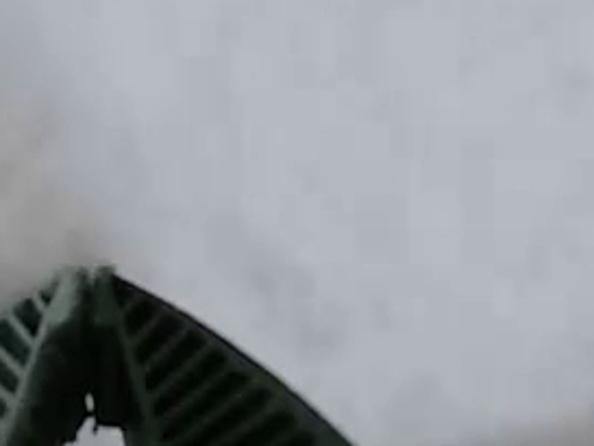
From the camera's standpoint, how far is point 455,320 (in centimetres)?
12.9

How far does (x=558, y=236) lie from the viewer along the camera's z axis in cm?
12.7

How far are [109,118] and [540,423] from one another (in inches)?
2.62

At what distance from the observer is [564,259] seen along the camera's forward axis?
0.420ft

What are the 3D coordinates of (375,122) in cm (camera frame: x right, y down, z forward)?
(0.9, -1.2, 12.1)

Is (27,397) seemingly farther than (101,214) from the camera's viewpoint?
No

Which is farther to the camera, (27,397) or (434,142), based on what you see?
(434,142)

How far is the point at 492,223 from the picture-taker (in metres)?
0.126

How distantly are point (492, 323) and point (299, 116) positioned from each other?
3.6 centimetres

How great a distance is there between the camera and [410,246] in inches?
4.94

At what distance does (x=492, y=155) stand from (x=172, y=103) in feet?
0.128

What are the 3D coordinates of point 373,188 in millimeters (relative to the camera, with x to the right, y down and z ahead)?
(9, -4, 123)

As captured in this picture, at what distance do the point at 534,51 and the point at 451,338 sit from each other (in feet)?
0.120

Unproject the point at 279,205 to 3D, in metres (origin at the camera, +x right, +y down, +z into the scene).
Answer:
(-0.002, -0.002, 0.122)

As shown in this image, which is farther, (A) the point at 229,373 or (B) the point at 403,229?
(B) the point at 403,229

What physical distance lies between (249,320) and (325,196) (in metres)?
0.018

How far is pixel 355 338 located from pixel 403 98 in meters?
0.031

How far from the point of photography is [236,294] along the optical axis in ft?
0.409

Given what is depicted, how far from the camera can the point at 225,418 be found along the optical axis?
9.9 centimetres

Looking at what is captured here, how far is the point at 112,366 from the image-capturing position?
0.111 m

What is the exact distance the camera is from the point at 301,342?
0.127 meters
